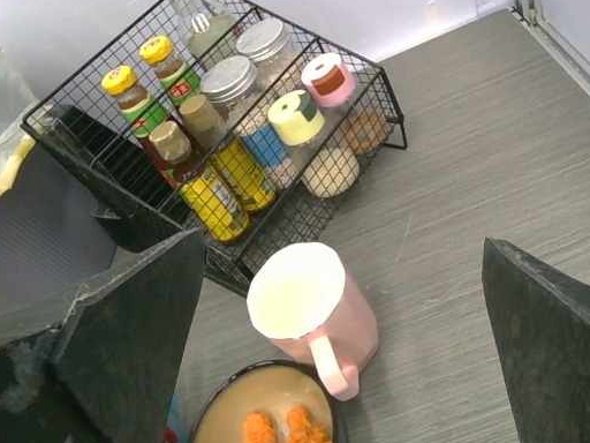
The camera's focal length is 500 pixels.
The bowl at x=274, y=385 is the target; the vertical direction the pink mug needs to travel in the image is down.
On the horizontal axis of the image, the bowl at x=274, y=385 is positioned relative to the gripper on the left.
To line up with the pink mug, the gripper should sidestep left.
